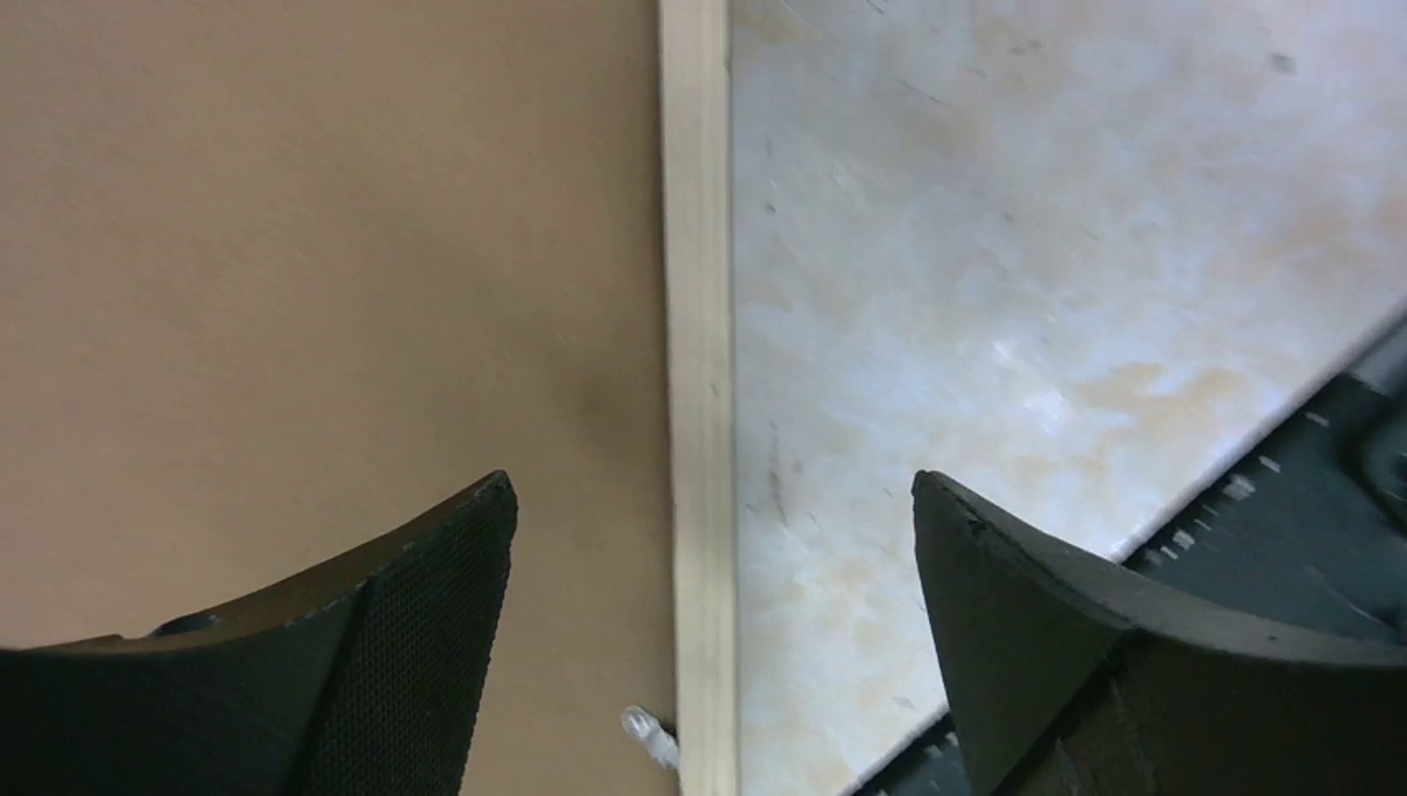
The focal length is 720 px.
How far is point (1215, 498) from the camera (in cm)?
22.7
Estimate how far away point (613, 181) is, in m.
0.206
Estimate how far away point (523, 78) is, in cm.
19.8
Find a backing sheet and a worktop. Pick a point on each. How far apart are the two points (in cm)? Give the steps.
Backing sheet: pixel (299, 251), depth ≈ 20.0 cm
Worktop: pixel (1031, 251), depth ≈ 21.6 cm
Offset in the image plane ≈ 21.3 cm
Depth offset = 21.6 − 20.0 = 1.6 cm
Straight-line distance = √(offset in the image plane² + depth offset²) = √(21.3² + 1.6²) = 21.4 cm
